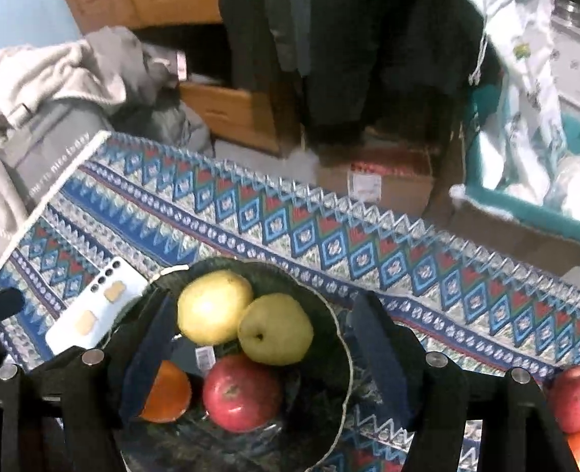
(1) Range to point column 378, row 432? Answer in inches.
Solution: Point column 378, row 432 sits about 9.0 inches away.
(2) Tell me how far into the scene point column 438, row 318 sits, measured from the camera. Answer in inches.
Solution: That's 10.8 inches.
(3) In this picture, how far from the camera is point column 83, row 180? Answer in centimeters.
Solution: Point column 83, row 180 sits about 41.8 centimeters away.
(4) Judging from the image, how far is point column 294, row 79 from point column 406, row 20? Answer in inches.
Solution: I get 9.5 inches.
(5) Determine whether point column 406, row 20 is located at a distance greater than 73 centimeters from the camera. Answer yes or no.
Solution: no
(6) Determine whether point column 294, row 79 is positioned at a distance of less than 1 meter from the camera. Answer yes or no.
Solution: yes
